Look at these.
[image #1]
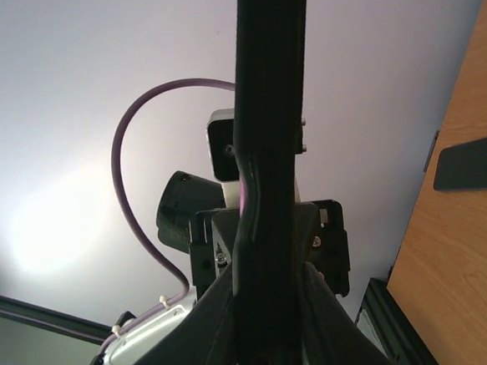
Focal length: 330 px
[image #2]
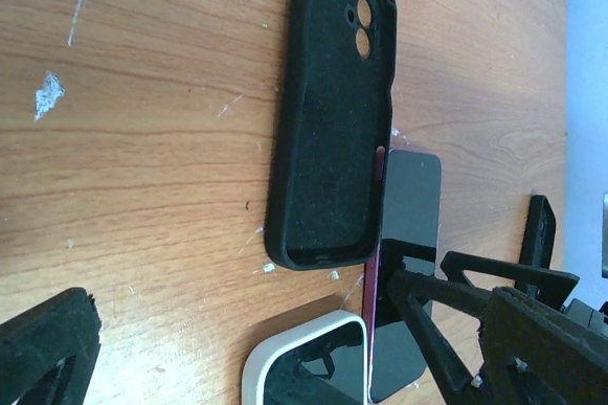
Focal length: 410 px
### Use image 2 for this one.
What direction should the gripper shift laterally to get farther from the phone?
Left

